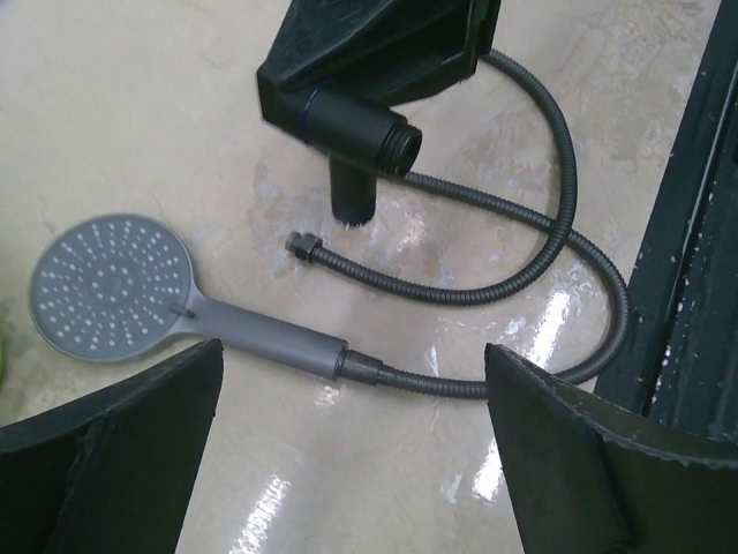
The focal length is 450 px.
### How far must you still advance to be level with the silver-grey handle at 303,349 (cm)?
9.7cm

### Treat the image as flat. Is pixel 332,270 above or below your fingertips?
above

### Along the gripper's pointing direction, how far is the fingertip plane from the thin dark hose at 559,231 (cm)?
18.8cm

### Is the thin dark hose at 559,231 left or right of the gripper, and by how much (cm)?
15.7cm to the right

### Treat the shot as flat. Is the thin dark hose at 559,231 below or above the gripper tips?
above

